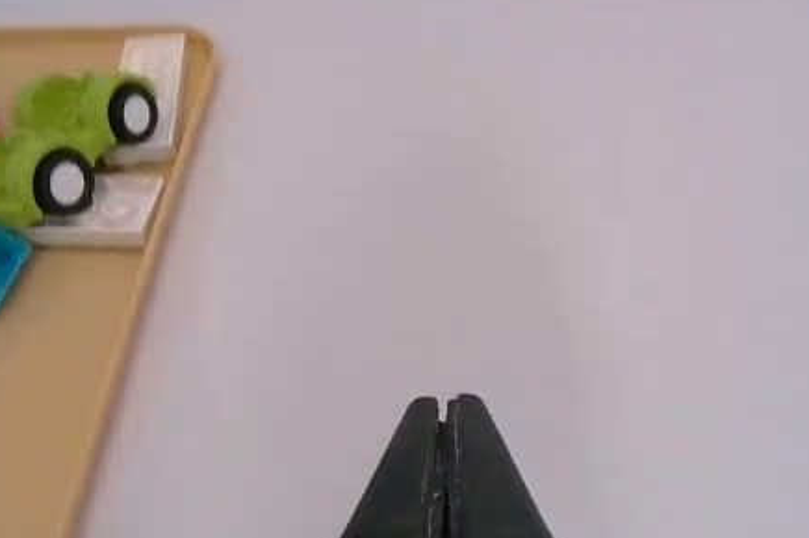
<question>How wide must the gripper open to fit around the car at (101, 110), in cm?</question>
<answer>6.3</answer>
<question>distance camera the car at (101, 110)
(Unit: cm)</question>
<answer>31.3</answer>
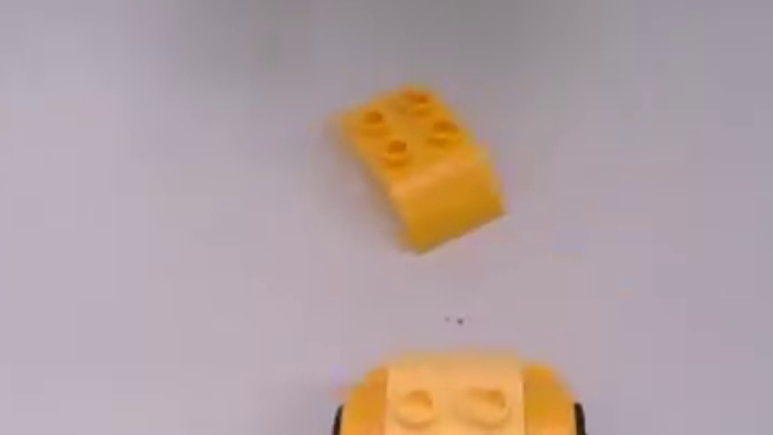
<question>How wide must the gripper open to fit around the yellow block at (438, 182), in cm?</question>
<answer>3.3</answer>
<question>distance camera the yellow block at (438, 182)
(Unit: cm)</question>
<answer>25.4</answer>
